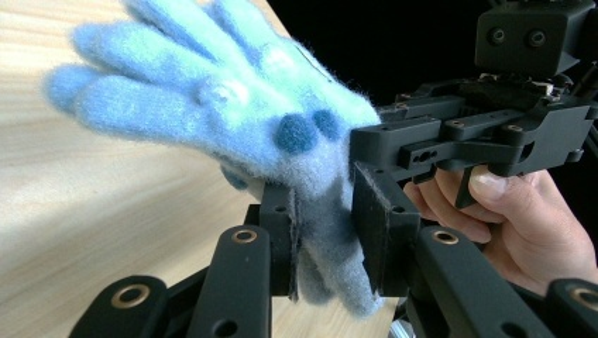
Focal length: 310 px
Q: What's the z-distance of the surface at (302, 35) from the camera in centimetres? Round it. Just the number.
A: 53
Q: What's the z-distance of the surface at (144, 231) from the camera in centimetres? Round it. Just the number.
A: 18
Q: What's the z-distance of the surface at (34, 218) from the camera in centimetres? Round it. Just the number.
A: 15
